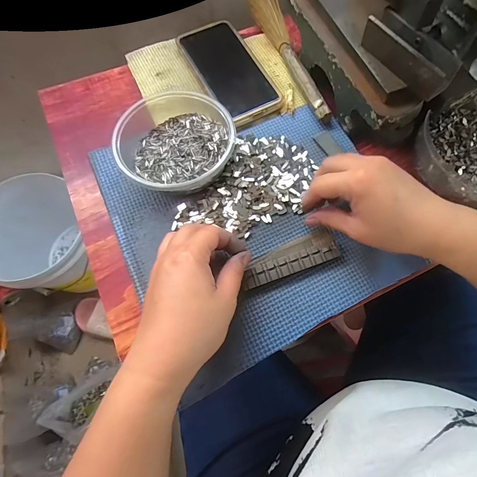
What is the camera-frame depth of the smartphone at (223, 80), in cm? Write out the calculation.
Opposite edges: (198, 28), (259, 119)
Actual span across the view ≈ 13.3 cm
Span in the image = √((259 - 198)² + (119 - 28)²) = 110 px
Focal length ≈ 310 px
Distance = focal length · actual span / span in the image = 310 · 13.3 / 110 = 37.5 cm
